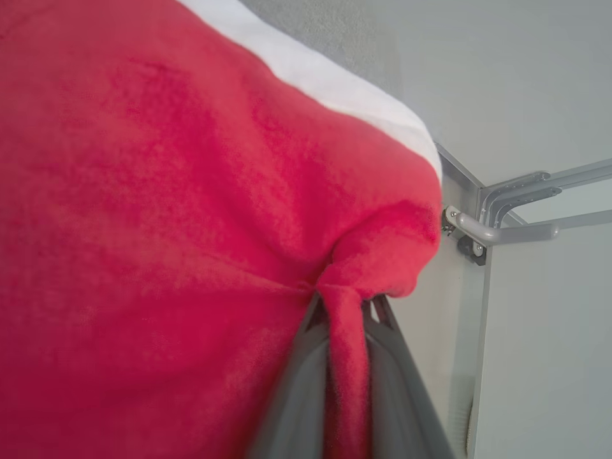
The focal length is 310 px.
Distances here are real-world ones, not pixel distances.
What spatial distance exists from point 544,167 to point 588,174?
92 millimetres

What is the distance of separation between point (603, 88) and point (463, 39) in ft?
0.849

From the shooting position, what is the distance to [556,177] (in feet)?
2.235

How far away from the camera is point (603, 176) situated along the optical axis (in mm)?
612

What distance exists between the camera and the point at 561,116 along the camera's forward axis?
1.828 ft

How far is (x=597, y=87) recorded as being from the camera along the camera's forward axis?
0.486 metres

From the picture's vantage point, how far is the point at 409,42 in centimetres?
54.2

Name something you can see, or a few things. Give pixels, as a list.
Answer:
- garment [127,223]
- bent metal bracket [496,223]

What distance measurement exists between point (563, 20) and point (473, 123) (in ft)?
0.745

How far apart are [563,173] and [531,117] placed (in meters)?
0.198

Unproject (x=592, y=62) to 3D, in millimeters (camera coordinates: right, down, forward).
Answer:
(458, -272, 459)

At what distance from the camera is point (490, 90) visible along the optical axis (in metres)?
0.566

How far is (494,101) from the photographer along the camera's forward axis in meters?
0.581

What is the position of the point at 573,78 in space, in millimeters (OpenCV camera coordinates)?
(451, -260, 490)

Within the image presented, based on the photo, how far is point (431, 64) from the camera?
0.562 meters
